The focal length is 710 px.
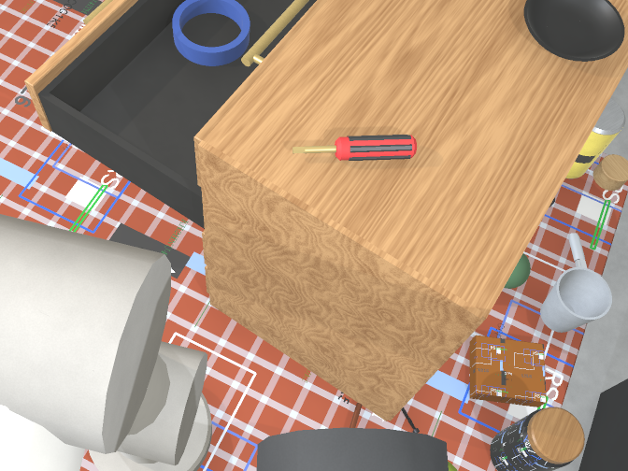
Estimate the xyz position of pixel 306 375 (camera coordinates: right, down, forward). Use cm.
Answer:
(-0.9, 17.5, 89.3)

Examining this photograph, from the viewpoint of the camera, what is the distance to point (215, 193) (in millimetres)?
647

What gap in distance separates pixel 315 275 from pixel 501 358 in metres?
0.354

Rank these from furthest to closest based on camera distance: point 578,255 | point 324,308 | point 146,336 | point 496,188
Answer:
point 578,255 > point 324,308 > point 496,188 > point 146,336

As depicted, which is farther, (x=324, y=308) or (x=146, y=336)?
(x=324, y=308)

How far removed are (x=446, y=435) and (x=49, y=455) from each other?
2.036ft

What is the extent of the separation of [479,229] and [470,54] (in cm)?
18.3

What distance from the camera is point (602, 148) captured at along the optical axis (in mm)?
993

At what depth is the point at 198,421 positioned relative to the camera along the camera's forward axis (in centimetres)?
82.0

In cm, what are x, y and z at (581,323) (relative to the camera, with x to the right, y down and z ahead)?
(33.5, 11.0, 90.3)

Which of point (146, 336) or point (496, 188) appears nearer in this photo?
point (146, 336)

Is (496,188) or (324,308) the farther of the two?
(324,308)

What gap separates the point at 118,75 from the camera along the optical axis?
0.834m

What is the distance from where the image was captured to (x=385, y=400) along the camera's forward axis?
2.688 feet

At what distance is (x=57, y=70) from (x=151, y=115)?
0.380 feet

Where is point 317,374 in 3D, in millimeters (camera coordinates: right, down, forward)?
(4, 173, 890)

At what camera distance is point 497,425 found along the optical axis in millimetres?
890

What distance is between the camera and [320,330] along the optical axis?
0.765 m

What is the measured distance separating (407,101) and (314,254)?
159 mm

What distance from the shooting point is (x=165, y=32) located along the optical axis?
87.0cm

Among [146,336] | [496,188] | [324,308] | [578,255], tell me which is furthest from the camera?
[578,255]

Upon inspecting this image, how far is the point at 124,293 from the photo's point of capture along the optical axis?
33.8 centimetres

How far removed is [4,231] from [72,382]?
0.088 metres
